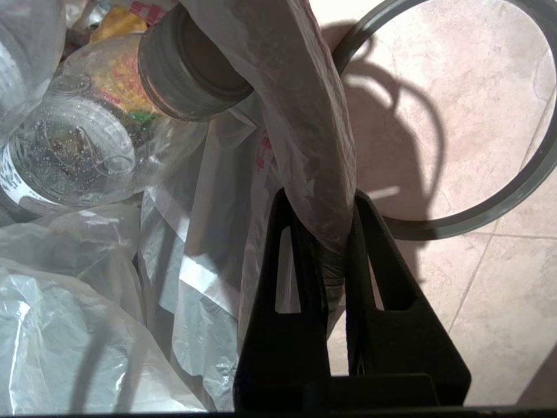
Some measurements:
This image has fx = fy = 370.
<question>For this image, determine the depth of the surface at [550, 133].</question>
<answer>37 centimetres</answer>
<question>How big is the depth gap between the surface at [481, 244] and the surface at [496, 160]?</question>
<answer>6 centimetres</answer>
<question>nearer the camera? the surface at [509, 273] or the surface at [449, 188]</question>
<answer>the surface at [449, 188]</answer>
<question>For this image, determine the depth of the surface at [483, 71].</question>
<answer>34 centimetres</answer>
